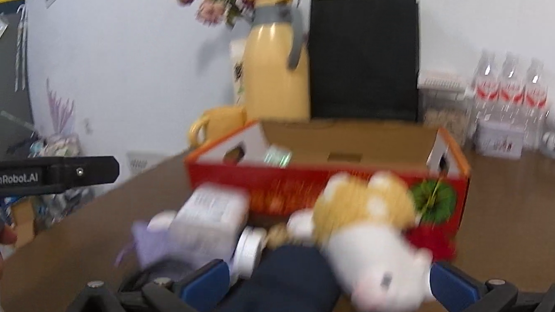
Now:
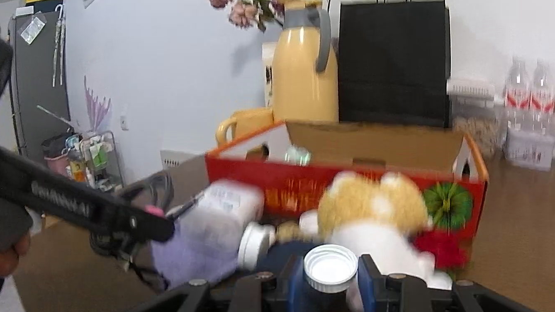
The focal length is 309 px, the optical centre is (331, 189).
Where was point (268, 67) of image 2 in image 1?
[238, 65]
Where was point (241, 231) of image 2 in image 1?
[234, 239]
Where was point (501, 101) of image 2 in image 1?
[471, 94]
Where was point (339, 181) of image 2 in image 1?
[332, 184]
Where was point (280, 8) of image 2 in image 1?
[249, 4]
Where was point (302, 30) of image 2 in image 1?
[273, 27]
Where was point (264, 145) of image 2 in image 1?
[239, 145]
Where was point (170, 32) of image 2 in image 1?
[134, 30]
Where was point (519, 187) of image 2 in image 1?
[492, 177]
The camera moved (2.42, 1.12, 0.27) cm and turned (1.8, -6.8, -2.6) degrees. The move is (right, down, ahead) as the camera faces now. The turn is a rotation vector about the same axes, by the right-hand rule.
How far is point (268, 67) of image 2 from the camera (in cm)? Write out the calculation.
Same point in image 1: (238, 65)
Lens distortion: too large to triangulate
Estimated depth: about 67.9 cm
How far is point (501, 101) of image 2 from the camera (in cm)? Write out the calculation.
Same point in image 1: (471, 94)
Lens distortion: too large to triangulate
Estimated depth: about 51.8 cm
